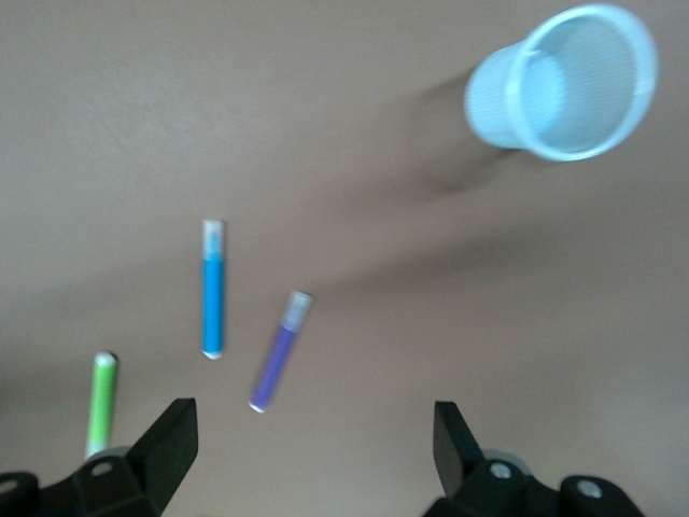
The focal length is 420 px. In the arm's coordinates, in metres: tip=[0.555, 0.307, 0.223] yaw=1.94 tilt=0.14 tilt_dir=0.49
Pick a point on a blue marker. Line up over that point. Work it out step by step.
Blue marker: pixel (299, 301)
Where the gripper would land: (328, 261)
Error right in the image ≈ -0.027 m
Error up in the image ≈ -0.037 m
Image right, in the arm's axes = (cos(yaw), sin(yaw)) = (cos(1.94), sin(1.94)) = (-0.361, 0.933)
Image up, in the arm's axes = (-sin(yaw), cos(yaw)) = (-0.933, -0.361)
Move = error right × image right + error up × image up = -0.027 × (-0.361, 0.933) + (-0.037) × (-0.933, -0.361) = (0.044, -0.012) m
Target = tip + move = (0.555, 0.307) + (0.044, -0.012) = (0.599, 0.295) m
Distance to move = √(0.044² + (-0.012)²) = 0.046 m
Lined up before moving (within 0.02 m)? 0.046 ≥ 0.02, so no
